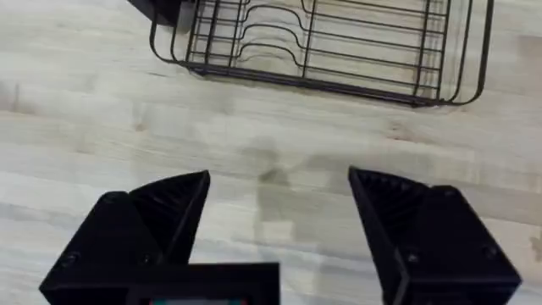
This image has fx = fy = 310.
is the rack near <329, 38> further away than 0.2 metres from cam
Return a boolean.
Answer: true
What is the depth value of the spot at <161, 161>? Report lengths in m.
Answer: 0.464 metres
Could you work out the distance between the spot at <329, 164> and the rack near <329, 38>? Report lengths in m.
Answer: 0.191 metres
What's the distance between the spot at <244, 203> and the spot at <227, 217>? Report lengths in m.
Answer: 0.032 metres
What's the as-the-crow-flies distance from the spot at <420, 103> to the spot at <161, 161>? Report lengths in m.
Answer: 0.387 metres
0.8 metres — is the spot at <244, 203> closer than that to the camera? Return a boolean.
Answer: true
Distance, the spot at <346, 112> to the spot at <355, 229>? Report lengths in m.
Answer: 0.170 metres
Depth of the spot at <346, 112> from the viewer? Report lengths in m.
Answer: 0.458 metres
